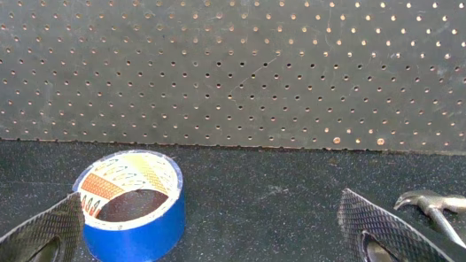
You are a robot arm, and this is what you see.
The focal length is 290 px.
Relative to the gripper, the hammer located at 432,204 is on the right.
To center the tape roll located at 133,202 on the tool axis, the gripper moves 8.0 cm left and 14.6 cm down.
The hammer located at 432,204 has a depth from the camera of 26.1 cm.
